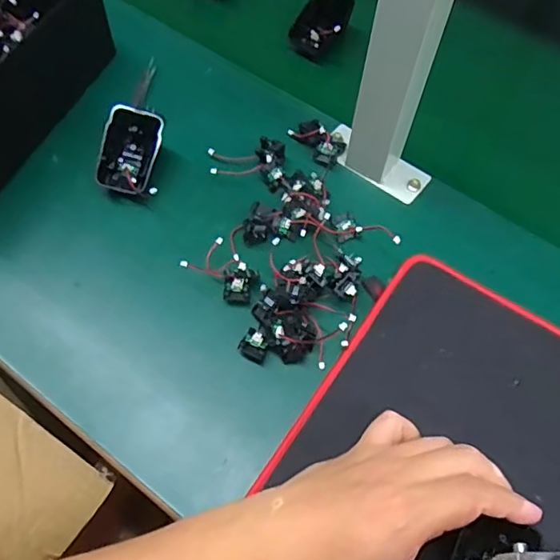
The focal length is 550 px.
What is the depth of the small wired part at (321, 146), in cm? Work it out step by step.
Opposite edges: (298, 124), (337, 162)
True size: about 4.9 cm
Apparent size = sqrt((337 - 298)^2 + (162 - 124)^2) = 54 px
Distance from the camera = focal length * true size / apparent size = 550 * 4.9 / 54 = 49.9 cm
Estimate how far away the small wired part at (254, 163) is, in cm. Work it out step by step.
Opposite edges: (208, 148), (282, 166)
True size: about 6.6 cm
Apparent size = sqrt((282 - 208)^2 + (166 - 148)^2) = 76 px
Distance from the camera = focal length * true size / apparent size = 550 * 6.6 / 76 = 47.8 cm
